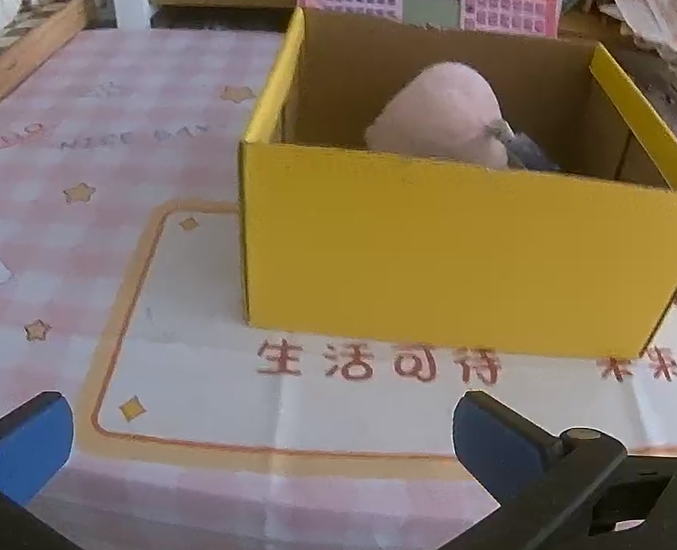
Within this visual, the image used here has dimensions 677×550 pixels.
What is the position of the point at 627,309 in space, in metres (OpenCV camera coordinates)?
(0.162, 0.020, 0.316)

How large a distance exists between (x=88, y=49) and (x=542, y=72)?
0.512 m

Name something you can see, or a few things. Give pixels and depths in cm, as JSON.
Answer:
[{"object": "yellow box", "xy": [454, 256], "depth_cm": 29.9}, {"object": "pink plush toy", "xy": [438, 115], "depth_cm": 38.3}]

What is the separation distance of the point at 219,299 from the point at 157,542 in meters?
0.146

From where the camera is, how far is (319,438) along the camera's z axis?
0.294 metres

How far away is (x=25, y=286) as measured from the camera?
0.354 m

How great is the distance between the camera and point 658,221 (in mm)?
276

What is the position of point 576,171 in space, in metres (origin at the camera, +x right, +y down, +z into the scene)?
(0.192, -0.080, 0.464)

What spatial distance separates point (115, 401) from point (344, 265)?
0.136m

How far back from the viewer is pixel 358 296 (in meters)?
0.323

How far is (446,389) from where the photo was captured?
1.056 feet

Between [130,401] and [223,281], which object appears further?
[223,281]

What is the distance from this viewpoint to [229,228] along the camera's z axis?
410mm

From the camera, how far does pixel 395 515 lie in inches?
10.45

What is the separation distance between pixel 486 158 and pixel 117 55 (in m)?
0.457

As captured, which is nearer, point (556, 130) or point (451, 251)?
point (451, 251)

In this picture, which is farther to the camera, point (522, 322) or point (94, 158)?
point (94, 158)

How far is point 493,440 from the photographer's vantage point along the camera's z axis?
0.115 metres
